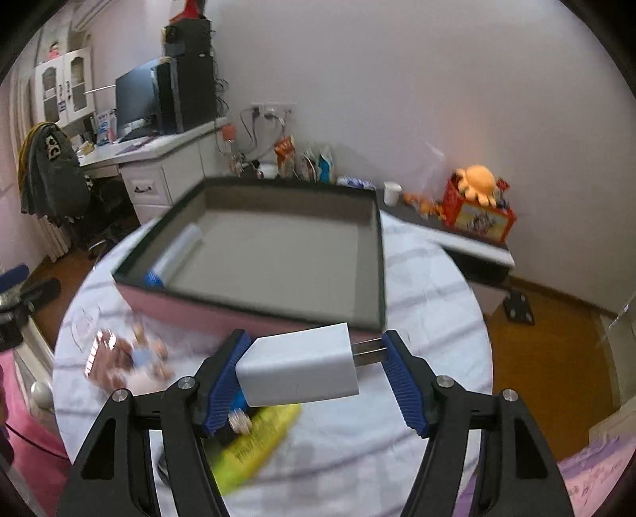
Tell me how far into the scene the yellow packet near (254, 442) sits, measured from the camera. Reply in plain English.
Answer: Roughly 5.7 inches from the viewpoint.
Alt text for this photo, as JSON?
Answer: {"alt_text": "A gripper holds a white plug above a round table with a large open box, in a room with a desk and computer."}
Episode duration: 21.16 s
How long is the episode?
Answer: 21.16 s
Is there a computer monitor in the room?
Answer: Yes, there is a monitor on the white desk.
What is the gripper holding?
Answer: A white charger plug
